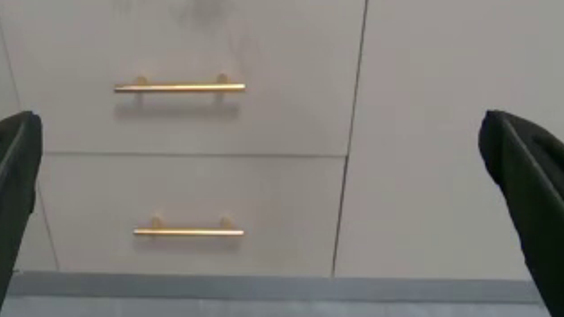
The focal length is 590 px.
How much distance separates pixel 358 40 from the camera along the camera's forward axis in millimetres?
673

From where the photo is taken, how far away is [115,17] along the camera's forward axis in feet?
2.061

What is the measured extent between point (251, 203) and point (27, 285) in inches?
17.22

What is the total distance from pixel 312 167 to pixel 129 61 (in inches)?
10.85

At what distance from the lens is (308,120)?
0.736 m

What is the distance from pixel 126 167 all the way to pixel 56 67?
0.545ft

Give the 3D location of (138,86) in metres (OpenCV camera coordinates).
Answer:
(-0.170, -0.085, 0.675)

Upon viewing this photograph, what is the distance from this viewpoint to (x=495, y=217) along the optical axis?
86.3 cm

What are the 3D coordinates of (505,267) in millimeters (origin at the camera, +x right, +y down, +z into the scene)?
(337, 166, 933)

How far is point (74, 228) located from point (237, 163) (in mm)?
269

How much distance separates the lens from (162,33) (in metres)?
0.645

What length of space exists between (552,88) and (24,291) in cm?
85.2

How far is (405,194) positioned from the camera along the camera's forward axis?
825mm

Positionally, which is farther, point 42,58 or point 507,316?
point 507,316

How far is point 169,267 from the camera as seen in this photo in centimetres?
89.2

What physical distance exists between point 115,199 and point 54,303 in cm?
27.6

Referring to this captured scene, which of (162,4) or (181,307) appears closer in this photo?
(162,4)

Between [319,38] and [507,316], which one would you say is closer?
[319,38]

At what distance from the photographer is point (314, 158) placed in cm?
77.4

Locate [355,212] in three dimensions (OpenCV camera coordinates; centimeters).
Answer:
(10.0, 7.5, 84.0)

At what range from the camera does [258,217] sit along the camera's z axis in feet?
2.738
